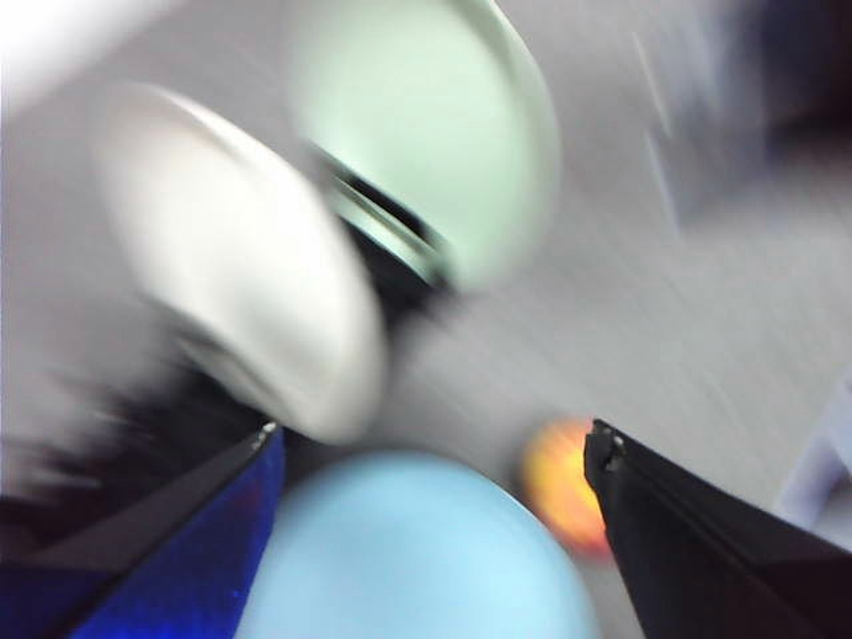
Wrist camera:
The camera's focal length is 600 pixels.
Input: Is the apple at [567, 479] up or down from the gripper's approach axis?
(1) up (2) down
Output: (2)
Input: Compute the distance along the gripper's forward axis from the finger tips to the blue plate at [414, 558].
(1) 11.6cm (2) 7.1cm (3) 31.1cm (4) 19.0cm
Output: (4)
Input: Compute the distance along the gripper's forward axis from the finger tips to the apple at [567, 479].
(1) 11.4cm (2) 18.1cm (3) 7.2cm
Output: (2)
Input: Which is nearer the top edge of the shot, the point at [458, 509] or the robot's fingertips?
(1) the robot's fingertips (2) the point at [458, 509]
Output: (1)
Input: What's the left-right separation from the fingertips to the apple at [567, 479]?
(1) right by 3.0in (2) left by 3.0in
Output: (1)
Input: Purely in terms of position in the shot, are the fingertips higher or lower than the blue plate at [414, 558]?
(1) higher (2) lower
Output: (1)
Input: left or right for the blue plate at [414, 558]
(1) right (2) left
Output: (2)
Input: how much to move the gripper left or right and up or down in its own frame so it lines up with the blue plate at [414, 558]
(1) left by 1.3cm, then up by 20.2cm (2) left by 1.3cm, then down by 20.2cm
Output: (2)
